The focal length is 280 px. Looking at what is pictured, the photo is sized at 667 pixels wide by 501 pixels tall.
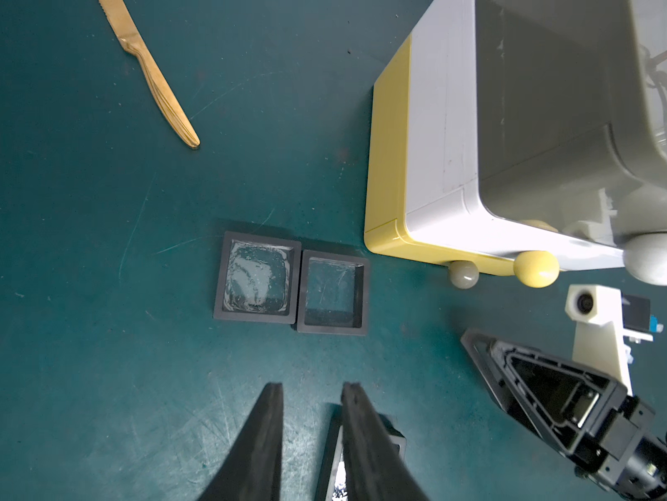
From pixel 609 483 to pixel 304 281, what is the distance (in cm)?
25.0

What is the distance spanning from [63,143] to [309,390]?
28.4 centimetres

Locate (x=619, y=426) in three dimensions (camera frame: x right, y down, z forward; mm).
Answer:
(197, 114, 209)

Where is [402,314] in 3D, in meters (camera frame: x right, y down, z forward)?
(0.071, 0.062, 0.301)

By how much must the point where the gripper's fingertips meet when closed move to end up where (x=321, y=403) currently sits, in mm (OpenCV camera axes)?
(-5, 81, 161)

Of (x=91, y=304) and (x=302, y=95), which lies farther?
(x=302, y=95)

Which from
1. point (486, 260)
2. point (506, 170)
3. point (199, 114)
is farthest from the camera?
point (486, 260)

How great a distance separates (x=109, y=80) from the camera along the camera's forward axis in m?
0.23

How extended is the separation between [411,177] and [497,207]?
0.286 ft

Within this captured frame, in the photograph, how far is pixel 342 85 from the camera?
1.034ft

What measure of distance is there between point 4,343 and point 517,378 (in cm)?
39.2

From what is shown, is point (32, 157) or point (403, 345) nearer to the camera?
point (32, 157)

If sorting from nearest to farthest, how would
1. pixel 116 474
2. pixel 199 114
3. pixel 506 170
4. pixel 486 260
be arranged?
pixel 506 170
pixel 116 474
pixel 199 114
pixel 486 260

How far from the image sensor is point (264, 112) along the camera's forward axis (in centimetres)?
27.6

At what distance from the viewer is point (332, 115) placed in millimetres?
305

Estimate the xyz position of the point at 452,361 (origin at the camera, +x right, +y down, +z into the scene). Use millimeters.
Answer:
(128, 112, 314)

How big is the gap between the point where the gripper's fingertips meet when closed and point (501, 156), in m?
0.15

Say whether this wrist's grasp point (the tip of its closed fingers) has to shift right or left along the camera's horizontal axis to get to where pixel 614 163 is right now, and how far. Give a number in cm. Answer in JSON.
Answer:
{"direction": "right", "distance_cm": 11.5}

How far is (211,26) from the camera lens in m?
0.27

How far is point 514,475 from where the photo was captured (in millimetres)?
322

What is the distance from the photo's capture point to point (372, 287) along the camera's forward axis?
293 millimetres

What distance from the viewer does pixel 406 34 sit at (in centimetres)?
36.3

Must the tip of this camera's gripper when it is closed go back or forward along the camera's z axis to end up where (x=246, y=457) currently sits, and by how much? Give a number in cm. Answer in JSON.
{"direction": "back", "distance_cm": 3.3}

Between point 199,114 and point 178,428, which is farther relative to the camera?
point 199,114

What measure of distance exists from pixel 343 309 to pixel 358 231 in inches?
3.05

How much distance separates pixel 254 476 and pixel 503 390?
0.952 feet

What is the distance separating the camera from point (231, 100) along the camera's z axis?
0.27 m
